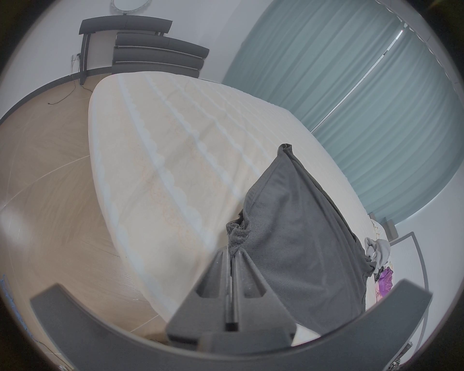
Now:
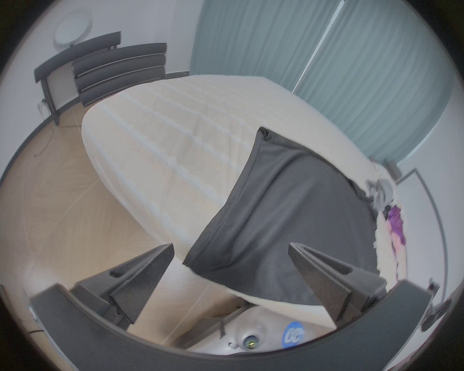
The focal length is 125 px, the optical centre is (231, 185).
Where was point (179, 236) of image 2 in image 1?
[133, 265]
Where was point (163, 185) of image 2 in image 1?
[134, 188]
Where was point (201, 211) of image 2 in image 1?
[171, 243]
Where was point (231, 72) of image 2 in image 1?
[259, 97]
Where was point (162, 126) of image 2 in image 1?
[167, 117]
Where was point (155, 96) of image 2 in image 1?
[176, 87]
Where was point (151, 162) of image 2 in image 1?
[134, 154]
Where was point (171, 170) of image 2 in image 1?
[152, 171]
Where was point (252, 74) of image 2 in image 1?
[277, 104]
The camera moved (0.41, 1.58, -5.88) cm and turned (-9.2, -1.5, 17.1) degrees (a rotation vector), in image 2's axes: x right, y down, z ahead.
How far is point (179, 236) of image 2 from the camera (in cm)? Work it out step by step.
Same point in image 1: (133, 265)
Lens distortion: too large to triangulate
Depth ≈ 16.4 cm
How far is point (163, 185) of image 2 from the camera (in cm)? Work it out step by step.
Same point in image 1: (134, 188)
Lens distortion: too large to triangulate
Depth ≈ 18.3 cm
